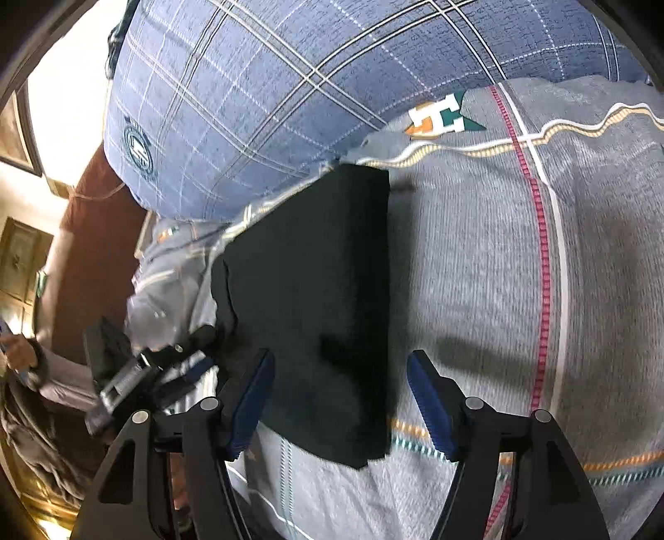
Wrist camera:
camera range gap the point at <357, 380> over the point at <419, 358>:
38 mm
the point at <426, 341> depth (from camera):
136 mm
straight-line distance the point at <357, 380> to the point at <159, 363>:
155 mm
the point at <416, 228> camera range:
160 mm
